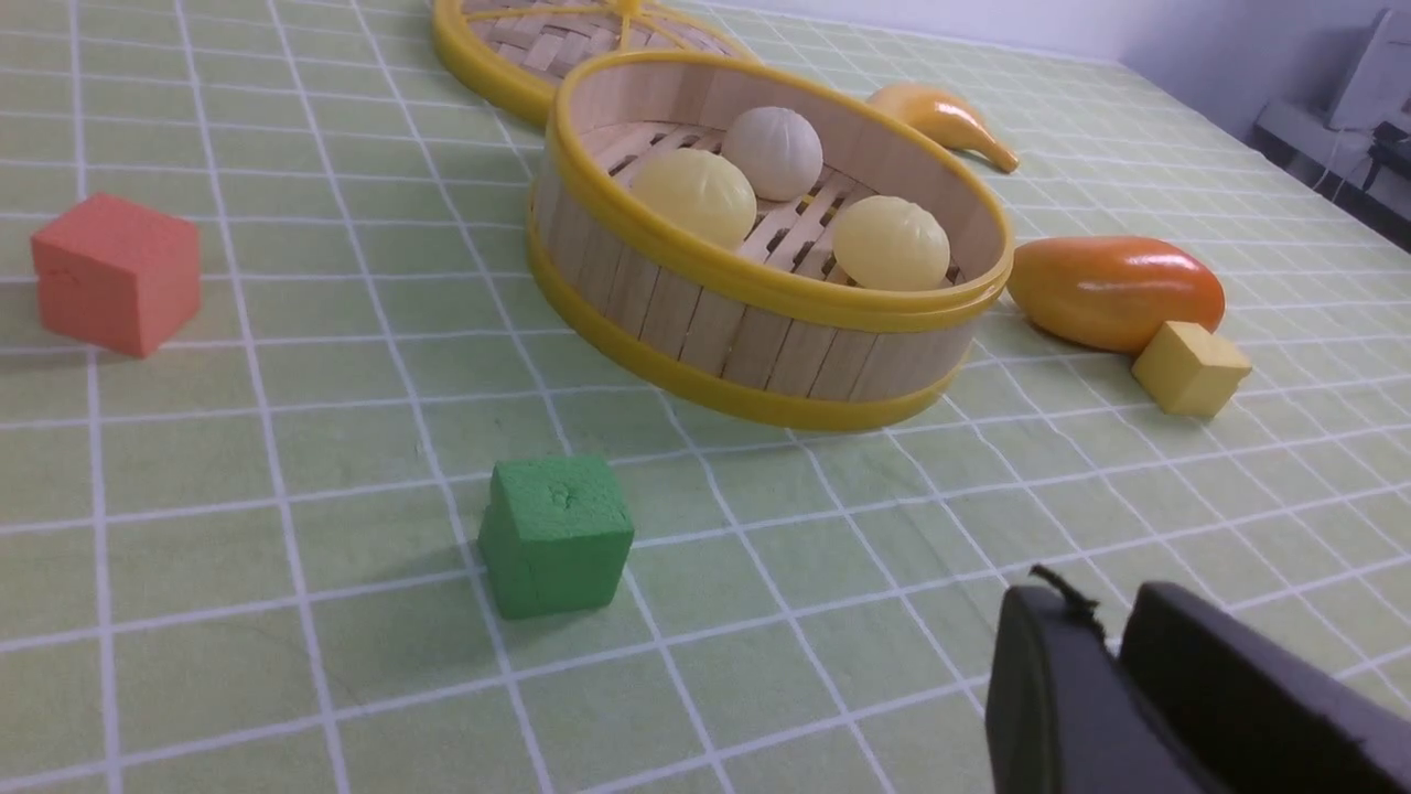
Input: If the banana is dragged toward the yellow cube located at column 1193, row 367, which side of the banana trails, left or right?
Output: Left.
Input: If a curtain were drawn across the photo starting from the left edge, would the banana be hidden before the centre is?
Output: No.
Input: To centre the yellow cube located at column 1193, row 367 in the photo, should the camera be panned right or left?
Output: Right.
